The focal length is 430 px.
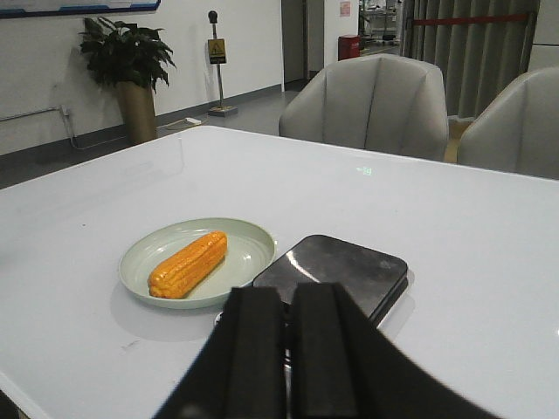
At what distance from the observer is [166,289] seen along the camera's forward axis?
1.560 ft

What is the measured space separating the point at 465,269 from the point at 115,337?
418 millimetres

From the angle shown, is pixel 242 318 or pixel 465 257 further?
pixel 465 257

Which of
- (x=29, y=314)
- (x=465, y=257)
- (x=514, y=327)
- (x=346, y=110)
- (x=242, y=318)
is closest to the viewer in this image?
(x=242, y=318)

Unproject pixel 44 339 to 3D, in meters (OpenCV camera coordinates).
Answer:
(-0.250, 0.150, 0.465)

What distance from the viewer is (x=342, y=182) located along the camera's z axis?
2.662 feet

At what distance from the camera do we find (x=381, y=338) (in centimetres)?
8.8

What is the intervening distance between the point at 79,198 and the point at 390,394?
830 mm

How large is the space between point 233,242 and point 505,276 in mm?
349

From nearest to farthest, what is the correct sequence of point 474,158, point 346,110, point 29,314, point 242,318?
point 242,318 < point 29,314 < point 474,158 < point 346,110

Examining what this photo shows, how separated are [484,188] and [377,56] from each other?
629 millimetres

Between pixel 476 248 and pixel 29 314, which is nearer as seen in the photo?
pixel 29 314

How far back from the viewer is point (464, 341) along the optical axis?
16.84 inches

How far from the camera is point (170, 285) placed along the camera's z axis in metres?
0.477

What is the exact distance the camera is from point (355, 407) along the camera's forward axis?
0.075m

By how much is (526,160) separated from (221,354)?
1.127 metres

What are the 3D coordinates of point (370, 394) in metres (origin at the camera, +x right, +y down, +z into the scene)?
(0.015, 0.032, 0.070)

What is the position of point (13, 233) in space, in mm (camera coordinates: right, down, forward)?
(-419, 54, 691)

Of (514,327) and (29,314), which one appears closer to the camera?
(514,327)

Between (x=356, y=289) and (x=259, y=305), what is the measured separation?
14.18 inches

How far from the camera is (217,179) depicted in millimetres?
861

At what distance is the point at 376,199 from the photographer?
73.6cm

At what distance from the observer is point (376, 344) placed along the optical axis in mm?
85
